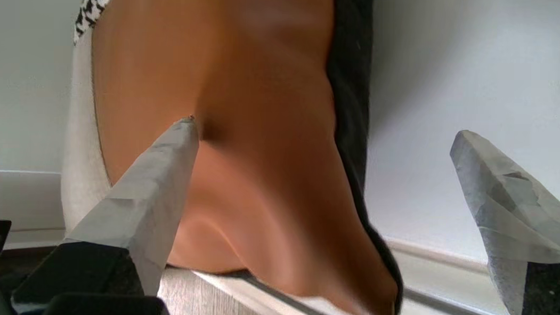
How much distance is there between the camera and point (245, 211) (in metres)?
0.131

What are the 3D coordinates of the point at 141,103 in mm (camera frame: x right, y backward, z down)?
(-76, -192, -30)

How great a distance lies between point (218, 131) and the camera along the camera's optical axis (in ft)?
0.428

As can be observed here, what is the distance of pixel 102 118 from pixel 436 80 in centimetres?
21.7

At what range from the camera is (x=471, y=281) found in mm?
186

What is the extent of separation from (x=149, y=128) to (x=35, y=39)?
0.443 metres

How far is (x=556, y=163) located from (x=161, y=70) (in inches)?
7.60

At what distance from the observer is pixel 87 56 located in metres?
0.256

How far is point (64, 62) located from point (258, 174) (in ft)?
1.726

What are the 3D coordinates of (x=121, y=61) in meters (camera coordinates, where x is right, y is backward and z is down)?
(-0.096, -0.211, -0.059)

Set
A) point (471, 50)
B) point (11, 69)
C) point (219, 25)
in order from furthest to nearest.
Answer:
1. point (11, 69)
2. point (471, 50)
3. point (219, 25)

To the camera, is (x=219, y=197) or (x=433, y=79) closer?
(x=219, y=197)

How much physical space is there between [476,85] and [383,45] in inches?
2.59

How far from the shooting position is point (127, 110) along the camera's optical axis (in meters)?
0.207

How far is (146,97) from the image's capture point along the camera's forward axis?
0.187 m

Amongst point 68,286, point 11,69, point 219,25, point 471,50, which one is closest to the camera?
point 68,286

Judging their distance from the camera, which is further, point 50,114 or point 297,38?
point 50,114

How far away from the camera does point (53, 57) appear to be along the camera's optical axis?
20.07 inches

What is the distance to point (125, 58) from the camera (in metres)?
0.207

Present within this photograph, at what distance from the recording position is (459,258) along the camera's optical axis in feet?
0.629

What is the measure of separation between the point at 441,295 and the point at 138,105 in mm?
205

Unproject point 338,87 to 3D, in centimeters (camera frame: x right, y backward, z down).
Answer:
(2.5, -14.6, -3.0)

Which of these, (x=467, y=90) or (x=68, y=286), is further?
(x=467, y=90)
